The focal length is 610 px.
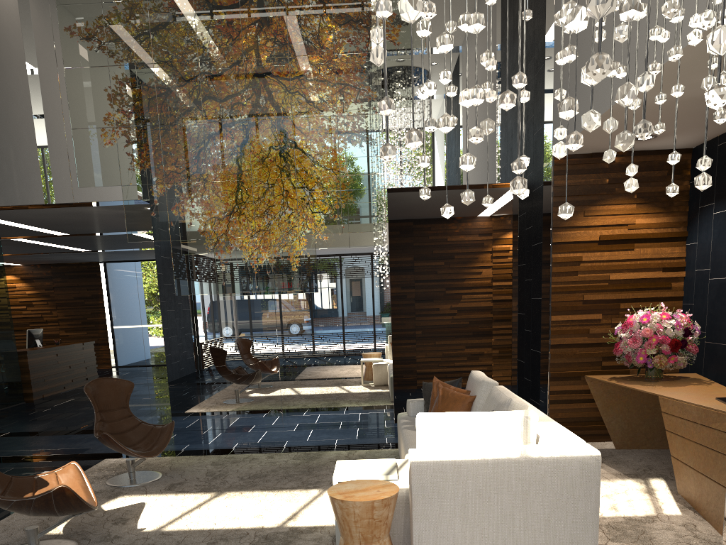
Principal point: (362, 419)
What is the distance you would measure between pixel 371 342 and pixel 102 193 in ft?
11.9

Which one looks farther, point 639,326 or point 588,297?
point 588,297

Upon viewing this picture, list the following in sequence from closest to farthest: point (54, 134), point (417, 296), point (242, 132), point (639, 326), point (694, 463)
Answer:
1. point (694, 463)
2. point (639, 326)
3. point (242, 132)
4. point (54, 134)
5. point (417, 296)

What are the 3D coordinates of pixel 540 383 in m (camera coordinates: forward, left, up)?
(6.46, -1.88, 0.38)

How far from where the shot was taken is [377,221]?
20.8ft

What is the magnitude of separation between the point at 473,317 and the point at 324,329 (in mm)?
3681

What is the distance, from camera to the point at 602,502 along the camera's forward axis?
176 inches

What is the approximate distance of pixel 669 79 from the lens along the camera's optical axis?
380 cm

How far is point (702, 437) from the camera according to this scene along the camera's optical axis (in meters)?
4.14

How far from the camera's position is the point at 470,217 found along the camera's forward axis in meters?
9.98

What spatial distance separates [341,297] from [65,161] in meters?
3.58

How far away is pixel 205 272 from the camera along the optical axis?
21.2ft

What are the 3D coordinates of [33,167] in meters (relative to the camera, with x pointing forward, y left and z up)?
(7.17, 3.86, 2.95)

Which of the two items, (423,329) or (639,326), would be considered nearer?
(639,326)

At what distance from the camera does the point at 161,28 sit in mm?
6020

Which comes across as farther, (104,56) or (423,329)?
(423,329)

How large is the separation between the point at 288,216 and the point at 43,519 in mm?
3717

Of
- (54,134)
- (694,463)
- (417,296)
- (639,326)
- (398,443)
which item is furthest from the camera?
(417,296)

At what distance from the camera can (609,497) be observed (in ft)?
15.0

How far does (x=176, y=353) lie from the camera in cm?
756

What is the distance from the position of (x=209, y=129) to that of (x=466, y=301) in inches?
209

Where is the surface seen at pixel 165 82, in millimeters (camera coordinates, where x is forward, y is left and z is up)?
(6115, 1975, 3366)

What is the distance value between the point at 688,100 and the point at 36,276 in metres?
16.1
